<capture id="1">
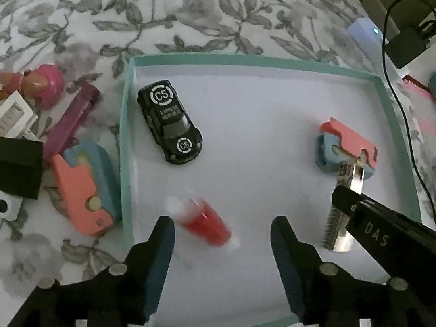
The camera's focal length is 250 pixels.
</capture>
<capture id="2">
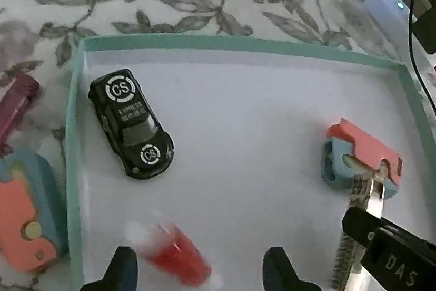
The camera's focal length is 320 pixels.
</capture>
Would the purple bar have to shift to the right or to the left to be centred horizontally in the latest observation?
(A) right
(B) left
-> (A)
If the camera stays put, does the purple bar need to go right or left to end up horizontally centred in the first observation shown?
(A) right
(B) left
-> (A)
